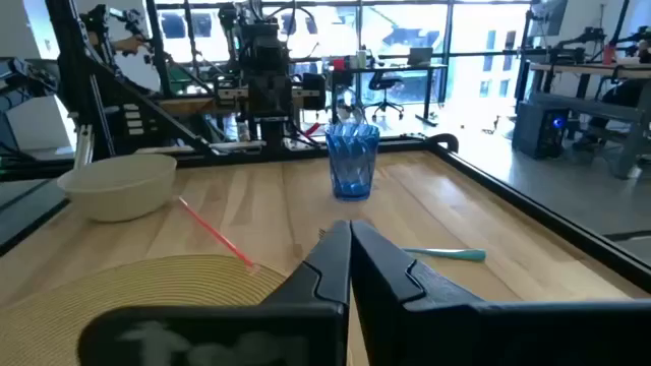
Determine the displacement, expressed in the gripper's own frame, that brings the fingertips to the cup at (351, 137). 3.1 cm to the right, then 6.3 cm down, then 41.0 cm forward
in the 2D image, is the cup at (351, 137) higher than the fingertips Yes
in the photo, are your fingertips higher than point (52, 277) Yes
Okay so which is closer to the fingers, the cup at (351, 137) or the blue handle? The blue handle
